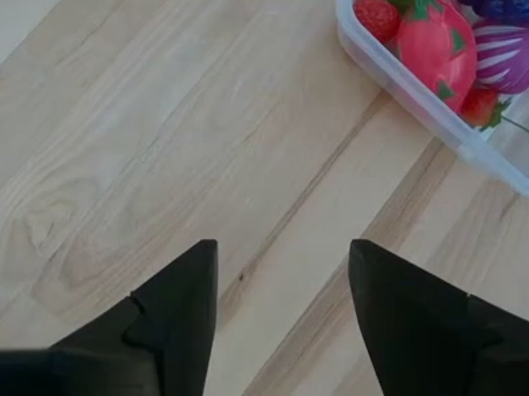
fingertip-to-red strawberry at (376,14) distance: 0.196 m
vertical TCP jog to the small strawberry at (482,108) in wrist frame: Up: 0.009 m
L/R of the magenta striped ball at (518,47) w.r.t. gripper: Right
tool-frame up/down offset to the magenta striped ball at (518,47): Up: 0.045 m
the small strawberry at (482,108) lateral side vs the fingertips: Right
